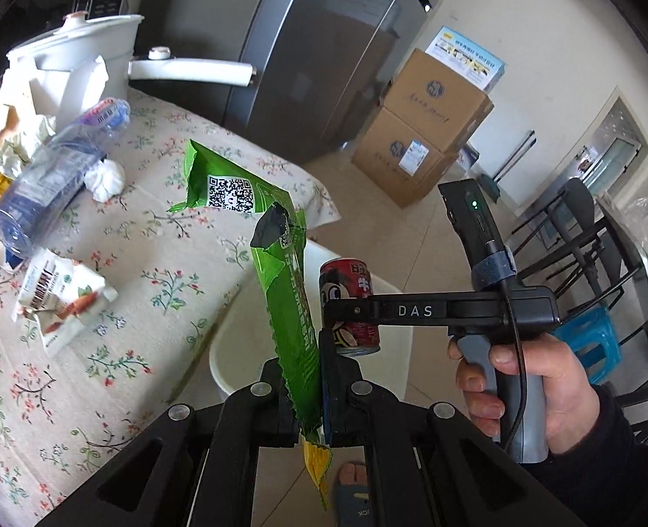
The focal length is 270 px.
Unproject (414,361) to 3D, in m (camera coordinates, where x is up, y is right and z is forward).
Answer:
(-0.275, 0.257, 0.682)

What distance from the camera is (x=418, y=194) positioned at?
1.116m

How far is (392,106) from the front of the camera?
92.0 cm

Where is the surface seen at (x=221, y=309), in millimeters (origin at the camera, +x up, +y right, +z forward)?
(-41, -91, 222)

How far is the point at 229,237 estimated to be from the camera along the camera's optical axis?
0.833 feet

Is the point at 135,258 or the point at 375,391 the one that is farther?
the point at 135,258

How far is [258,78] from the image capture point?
40.8 cm

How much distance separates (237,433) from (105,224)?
0.841 ft

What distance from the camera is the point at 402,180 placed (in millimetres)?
1048

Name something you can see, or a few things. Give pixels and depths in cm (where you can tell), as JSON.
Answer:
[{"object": "clear plastic bottle", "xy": [56, 171]}, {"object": "green snack bag", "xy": [285, 288]}, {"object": "white pot", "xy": [82, 41]}, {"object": "white snack wrapper", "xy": [60, 301]}, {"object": "crumpled white tissue", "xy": [105, 180], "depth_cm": 20.0}, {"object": "can", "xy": [349, 279]}]

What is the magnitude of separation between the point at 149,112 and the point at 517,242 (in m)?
2.292

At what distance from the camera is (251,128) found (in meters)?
0.505

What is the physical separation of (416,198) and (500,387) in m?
1.139

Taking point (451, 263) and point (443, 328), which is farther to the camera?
point (451, 263)

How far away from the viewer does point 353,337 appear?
0.155 m

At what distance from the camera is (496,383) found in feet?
0.416

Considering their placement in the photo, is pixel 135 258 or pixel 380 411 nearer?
pixel 380 411

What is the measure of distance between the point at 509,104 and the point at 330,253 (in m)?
2.649
